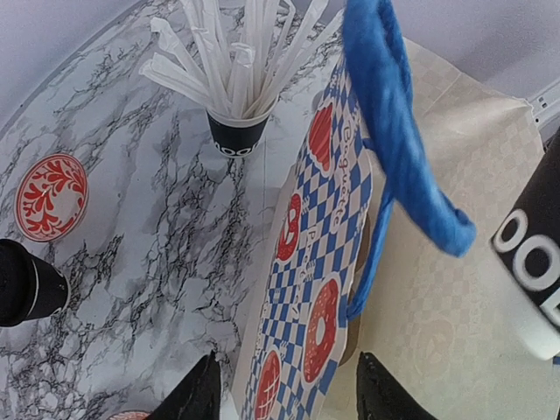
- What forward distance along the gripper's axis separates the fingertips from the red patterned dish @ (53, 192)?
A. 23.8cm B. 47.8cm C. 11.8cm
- A.
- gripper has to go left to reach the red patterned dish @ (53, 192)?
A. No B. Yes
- B.
